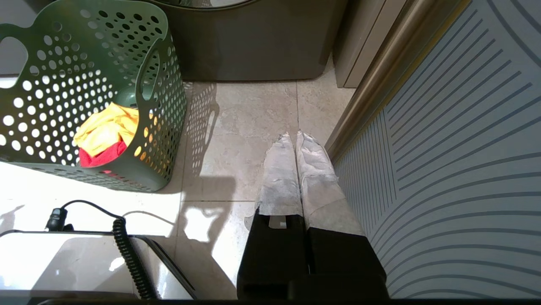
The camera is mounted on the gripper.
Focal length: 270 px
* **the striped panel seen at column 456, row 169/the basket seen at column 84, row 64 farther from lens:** The basket
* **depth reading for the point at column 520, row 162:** 17.0 cm
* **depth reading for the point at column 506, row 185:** 17.9 cm
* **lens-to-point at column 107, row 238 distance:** 47.7 cm
